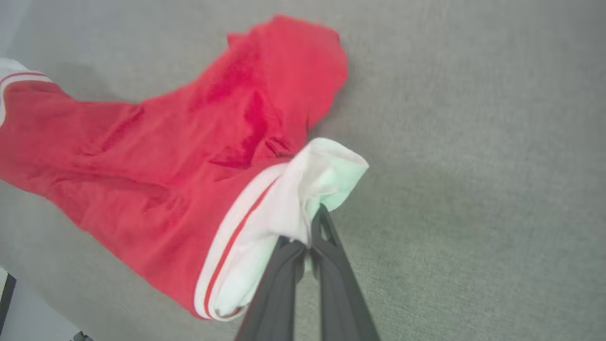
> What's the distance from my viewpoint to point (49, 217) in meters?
0.283 metres
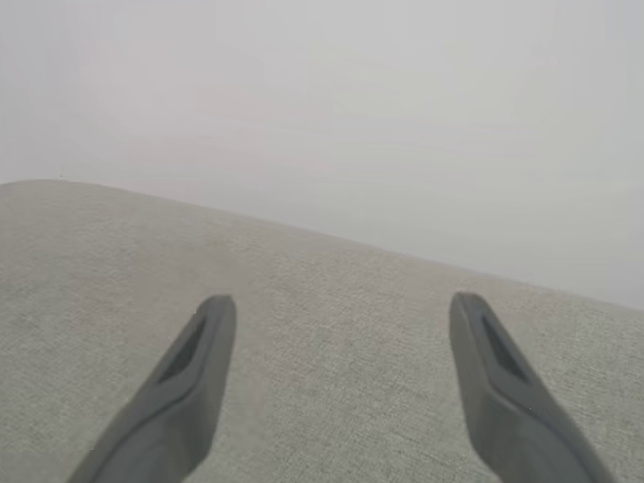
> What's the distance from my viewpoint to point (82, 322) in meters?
0.339 metres
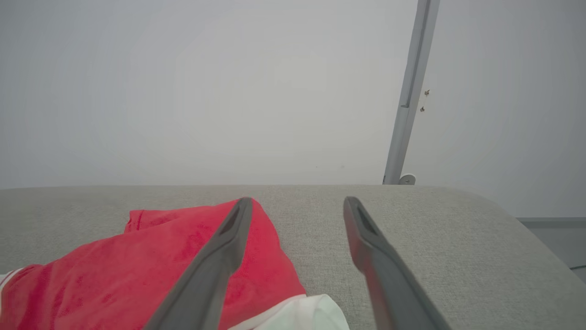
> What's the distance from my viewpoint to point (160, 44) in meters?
0.436 metres
